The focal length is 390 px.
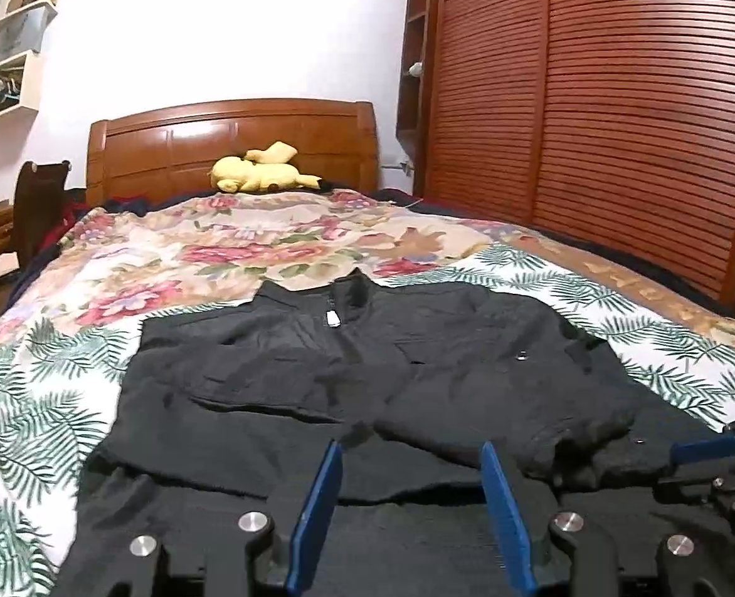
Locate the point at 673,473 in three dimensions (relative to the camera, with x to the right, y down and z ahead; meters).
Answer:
(0.214, 0.117, 0.187)

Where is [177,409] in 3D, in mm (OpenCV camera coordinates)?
(-164, 87, 289)

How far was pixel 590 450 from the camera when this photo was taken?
215 mm

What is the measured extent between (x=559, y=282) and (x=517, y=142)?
74.1cm

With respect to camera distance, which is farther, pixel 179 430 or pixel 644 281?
pixel 644 281

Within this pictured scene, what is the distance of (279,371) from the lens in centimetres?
33.7

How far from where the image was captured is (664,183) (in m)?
0.683

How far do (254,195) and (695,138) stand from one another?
147.6 centimetres

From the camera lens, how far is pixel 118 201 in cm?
133.0

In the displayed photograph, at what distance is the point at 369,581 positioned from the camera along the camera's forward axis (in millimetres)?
152

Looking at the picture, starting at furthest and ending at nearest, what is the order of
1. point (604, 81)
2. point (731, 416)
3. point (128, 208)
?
point (128, 208)
point (604, 81)
point (731, 416)

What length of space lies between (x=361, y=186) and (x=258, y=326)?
156.0 centimetres

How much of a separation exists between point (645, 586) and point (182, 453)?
277 mm

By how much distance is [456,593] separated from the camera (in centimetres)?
14.2

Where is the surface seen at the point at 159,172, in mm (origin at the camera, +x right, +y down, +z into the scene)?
(-932, -584, 1482)

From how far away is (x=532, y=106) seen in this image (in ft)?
3.430

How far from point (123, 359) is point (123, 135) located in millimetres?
1546

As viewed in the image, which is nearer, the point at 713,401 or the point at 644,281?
the point at 713,401

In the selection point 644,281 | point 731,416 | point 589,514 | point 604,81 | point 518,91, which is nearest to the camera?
point 589,514

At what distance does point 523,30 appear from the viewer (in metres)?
0.996

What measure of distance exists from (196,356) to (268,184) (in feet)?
4.310

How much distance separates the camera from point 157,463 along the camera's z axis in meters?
0.224

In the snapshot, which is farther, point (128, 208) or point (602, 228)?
point (128, 208)
